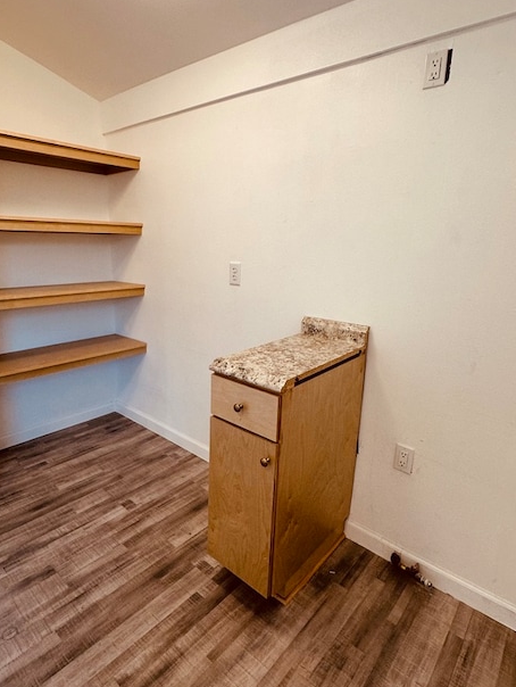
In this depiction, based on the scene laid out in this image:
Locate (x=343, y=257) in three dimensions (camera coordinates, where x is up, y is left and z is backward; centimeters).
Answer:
(36, -34, -164)

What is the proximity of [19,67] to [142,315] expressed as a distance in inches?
62.3

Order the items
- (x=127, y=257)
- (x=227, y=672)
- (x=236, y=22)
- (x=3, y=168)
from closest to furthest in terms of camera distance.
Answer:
(x=227, y=672)
(x=236, y=22)
(x=3, y=168)
(x=127, y=257)

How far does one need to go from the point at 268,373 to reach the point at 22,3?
80.3 inches

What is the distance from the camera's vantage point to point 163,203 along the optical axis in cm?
227

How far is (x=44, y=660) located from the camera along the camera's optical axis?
4.04ft

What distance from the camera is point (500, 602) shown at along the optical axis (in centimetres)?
151

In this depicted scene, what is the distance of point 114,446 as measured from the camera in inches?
97.5

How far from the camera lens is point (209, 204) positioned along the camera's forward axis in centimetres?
204

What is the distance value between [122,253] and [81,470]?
143 centimetres

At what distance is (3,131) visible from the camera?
66.8 inches

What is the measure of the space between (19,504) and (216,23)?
2.41 m

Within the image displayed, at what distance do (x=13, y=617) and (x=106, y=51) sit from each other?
2.54 meters

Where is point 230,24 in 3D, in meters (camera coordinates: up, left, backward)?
(1.37, 0.13, -1.62)

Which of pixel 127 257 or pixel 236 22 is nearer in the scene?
pixel 236 22

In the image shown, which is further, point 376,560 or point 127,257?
point 127,257

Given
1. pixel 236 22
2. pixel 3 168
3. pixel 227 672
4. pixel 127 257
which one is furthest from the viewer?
pixel 127 257

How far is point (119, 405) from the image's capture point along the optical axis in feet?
9.66

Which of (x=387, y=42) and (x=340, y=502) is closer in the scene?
(x=387, y=42)

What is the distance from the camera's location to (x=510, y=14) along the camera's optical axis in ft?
3.85

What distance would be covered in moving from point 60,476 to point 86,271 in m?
1.34

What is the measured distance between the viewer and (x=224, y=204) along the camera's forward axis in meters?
1.98

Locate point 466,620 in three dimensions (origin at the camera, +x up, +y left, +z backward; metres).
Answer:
(-0.97, -0.72, -1.51)
